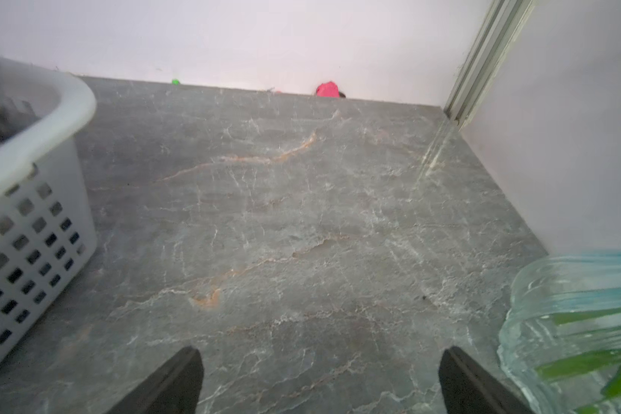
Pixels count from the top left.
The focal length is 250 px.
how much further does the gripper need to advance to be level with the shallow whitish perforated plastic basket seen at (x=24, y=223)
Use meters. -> roughly 0.046 m
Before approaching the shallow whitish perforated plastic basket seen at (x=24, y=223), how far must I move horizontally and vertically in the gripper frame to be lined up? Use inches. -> left 5.7 in and up 1.3 in
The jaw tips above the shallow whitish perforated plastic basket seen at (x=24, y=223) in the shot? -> no
